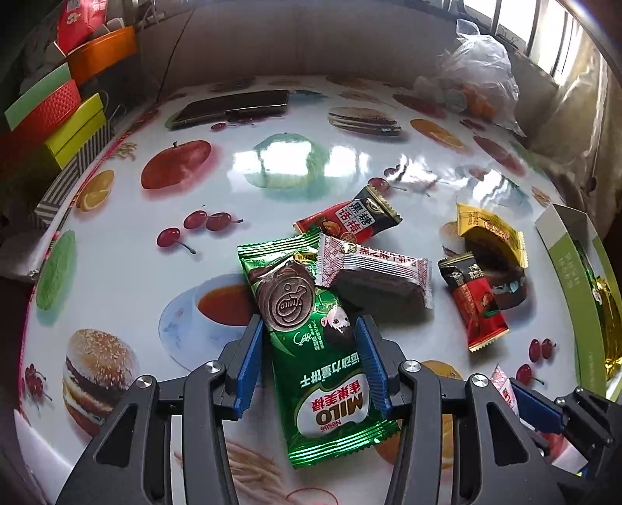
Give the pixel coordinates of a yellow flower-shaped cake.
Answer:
I can't answer that: there isn't a yellow flower-shaped cake in the photo.
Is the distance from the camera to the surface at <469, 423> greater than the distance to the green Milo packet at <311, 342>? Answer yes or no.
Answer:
No
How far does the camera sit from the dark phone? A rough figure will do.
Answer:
0.26 meters
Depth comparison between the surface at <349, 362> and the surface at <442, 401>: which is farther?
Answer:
The surface at <349, 362>
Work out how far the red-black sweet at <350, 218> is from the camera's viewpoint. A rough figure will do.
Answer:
0.15 meters
